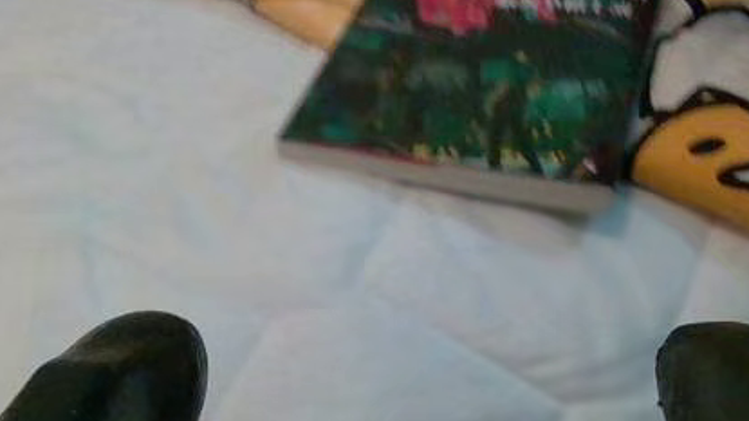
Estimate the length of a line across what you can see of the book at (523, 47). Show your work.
Real span ≈ 13.3 cm
Endpoints: (357, 13), (643, 72)
Span in pixels = sqrt((643 - 357)^2 + (72 - 13)^2) = 292 px
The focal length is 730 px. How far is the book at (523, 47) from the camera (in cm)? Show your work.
Depth = focal length * real span / span in pixels = 730 * 13.3 / 292 = 33.2 cm
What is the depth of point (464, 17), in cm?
33.3
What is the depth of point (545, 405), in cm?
26.2
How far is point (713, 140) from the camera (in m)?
0.28
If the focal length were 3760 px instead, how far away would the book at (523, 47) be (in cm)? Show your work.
Depth = focal length * real span / span in pixels = 3760 * 13.3 / 292 = 171.3 cm
